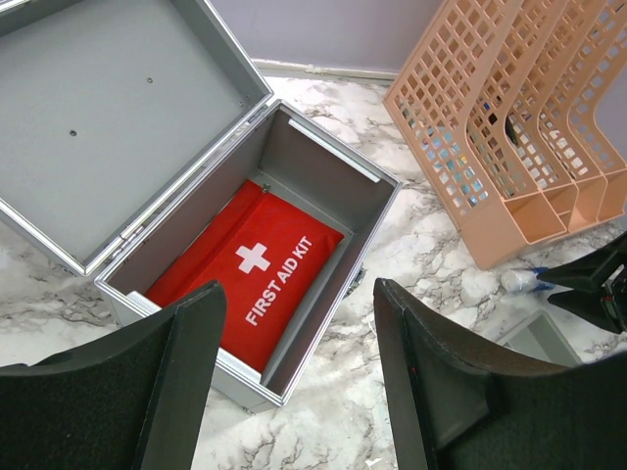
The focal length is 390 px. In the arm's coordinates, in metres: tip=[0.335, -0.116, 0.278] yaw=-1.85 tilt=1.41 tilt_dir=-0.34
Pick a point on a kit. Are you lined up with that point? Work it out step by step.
Kit: at (158, 171)
Spot straight below the gripper: (241, 367)
Offset right in the picture ≈ -0.086 m
Offset up in the picture ≈ 0.165 m
Picture right, in the arm's axes = (cos(yaw), sin(yaw)) = (cos(-1.85), sin(-1.85)) = (-0.276, -0.961)
Picture up, in the arm's axes = (-sin(yaw), cos(yaw)) = (0.961, -0.276)
Move = offset right × picture right + offset up × picture up = -0.086 × (-0.276, -0.961) + 0.165 × (0.961, -0.276) = (0.182, 0.037) m
New position = tip + move = (0.335, -0.116) + (0.182, 0.037) = (0.517, -0.079) m
Distance to move = √(0.182² + 0.037²) = 0.186 m
Lined up (within 0.02 m)? 0.186 ≥ 0.02, so no
